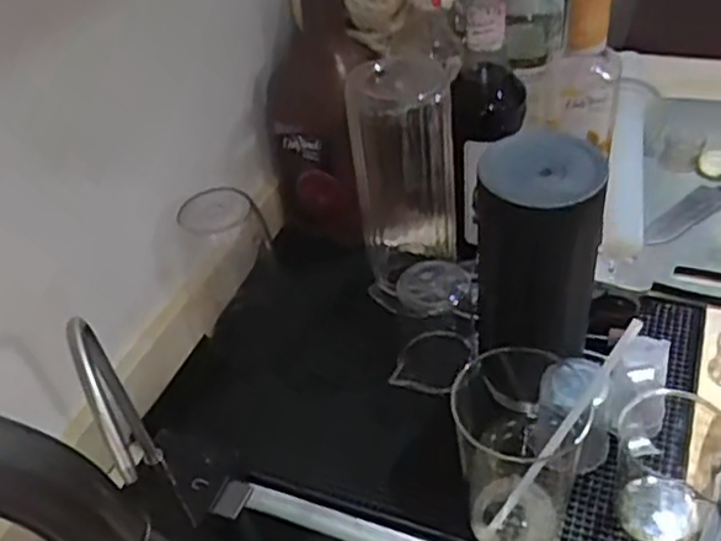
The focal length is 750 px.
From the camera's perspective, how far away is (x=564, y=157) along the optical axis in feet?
1.74

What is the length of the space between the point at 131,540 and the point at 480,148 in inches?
19.30

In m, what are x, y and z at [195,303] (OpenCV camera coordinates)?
(-0.148, 0.029, 0.673)

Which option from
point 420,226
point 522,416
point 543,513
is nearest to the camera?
point 543,513

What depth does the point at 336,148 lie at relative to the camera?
0.72m

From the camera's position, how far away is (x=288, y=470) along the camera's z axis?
24.70 inches

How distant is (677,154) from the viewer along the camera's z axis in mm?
817

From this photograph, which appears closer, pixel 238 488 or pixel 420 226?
pixel 238 488

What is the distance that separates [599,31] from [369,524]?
1.527ft

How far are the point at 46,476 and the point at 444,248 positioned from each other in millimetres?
552

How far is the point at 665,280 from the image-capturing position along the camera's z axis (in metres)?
0.72

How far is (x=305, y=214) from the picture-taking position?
803 millimetres

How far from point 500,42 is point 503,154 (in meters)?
0.14

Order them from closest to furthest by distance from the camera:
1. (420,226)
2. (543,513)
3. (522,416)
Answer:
(543,513) → (522,416) → (420,226)

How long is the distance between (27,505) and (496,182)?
363mm

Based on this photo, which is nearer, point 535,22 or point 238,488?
point 238,488

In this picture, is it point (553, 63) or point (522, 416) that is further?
point (553, 63)

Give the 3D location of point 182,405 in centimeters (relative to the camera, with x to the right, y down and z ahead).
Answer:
(-15.2, 11.5, 64.4)

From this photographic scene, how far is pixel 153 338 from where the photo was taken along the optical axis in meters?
0.69

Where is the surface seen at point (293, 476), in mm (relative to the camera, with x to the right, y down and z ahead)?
(-55, 170, 622)

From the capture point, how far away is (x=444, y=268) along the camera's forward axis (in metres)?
0.66

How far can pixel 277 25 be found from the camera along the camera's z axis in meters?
0.72

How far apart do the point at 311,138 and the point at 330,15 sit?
113mm
